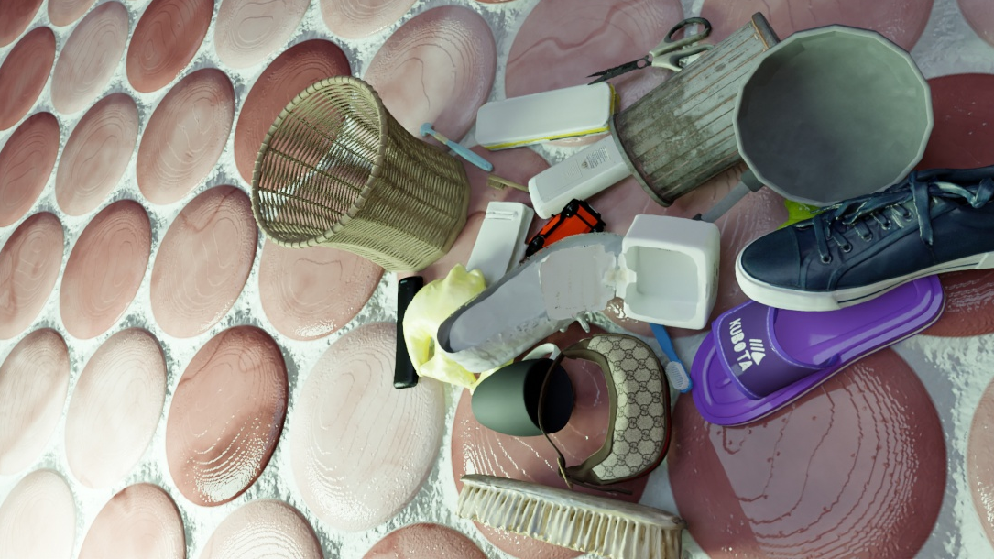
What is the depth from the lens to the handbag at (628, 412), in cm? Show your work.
Edges: (610, 332), (611, 492)
Physical span parallel to the image plane ~ 16.9 cm
Apparent span = sqrt((611 - 610)**2 + (492 - 332)**2) = 160 px
Focal length ~ 840 px
Depth = focal length * physical span / apparent span = 840 * 16.9 / 160 = 88.7 cm
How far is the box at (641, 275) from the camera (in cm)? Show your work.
Edges: (541, 263), (718, 275)
Physical span parallel to the image plane ~ 18.7 cm
Apparent span = sqrt((718 - 541)**2 + (275 - 263)**2) = 177 px
Depth = focal length * physical span / apparent span = 840 * 18.7 / 177 = 88.7 cm
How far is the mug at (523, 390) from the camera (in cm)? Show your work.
Edges: (471, 395), (575, 395)
Physical span parallel to the image plane ~ 12.0 cm
Apparent span = 575 - 471 = 104 px
Depth = focal length * physical span / apparent span = 840 * 12.0 / 104 = 96.9 cm
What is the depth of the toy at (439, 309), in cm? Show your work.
Edges: (459, 264), (459, 387)
Physical span parallel to the image plane ~ 15.2 cm
Apparent span = 387 - 264 = 123 px
Depth = focal length * physical span / apparent span = 840 * 15.2 / 123 = 103.8 cm
